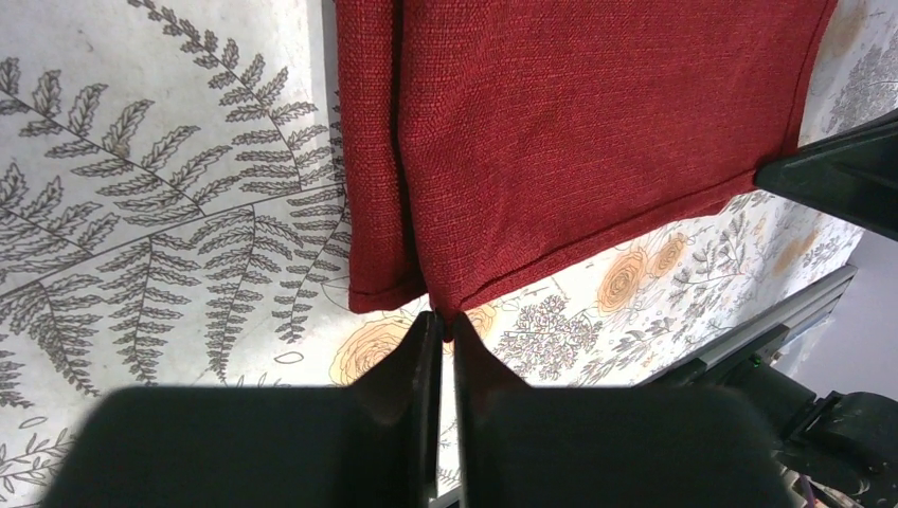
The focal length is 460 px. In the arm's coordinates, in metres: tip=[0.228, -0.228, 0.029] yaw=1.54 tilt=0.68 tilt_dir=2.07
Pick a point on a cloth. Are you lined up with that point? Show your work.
Cloth: at (562, 124)
Spot straight below the gripper: (429, 302)
Error right in the image ≈ 0.061 m
Error up in the image ≈ 0.050 m
Image right, in the arm's axes = (cos(yaw), sin(yaw)) = (cos(1.54), sin(1.54)) = (0.031, 1.000)
Image up, in the arm's axes = (-sin(yaw), cos(yaw)) = (-1.000, 0.031)
Move = error right × image right + error up × image up = 0.061 × (0.031, 1.000) + 0.050 × (-1.000, 0.031) = (-0.048, 0.063) m
New position = tip + move = (0.228, -0.228) + (-0.048, 0.063) = (0.180, -0.165) m
Length of the move = √((-0.048)² + 0.063²) = 0.079 m
Lined up (within 0.02 m)? 0.079 ≥ 0.02, so no
